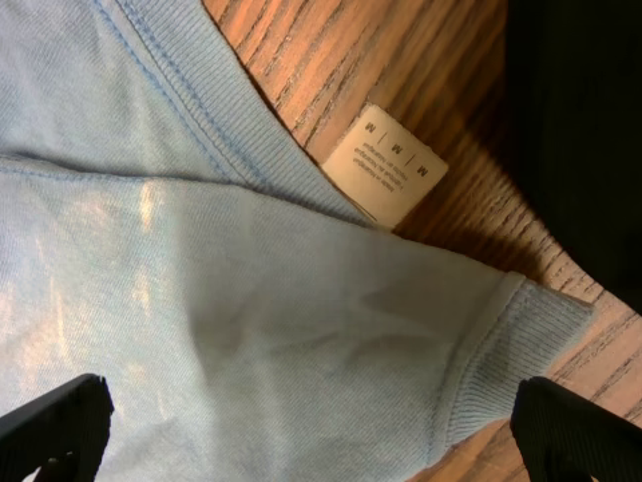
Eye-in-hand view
1. Suppose the cloth at column 130, row 243 moved straight down the image without any sideways drift. Would it end up in the right half of the frame?
A. yes
B. no
B. no
2. One statement says the cloth at column 130, row 243 is right of the image centre; another says it is left. Which should be rejected, the first or the second?
A. the second
B. the first
B. the first
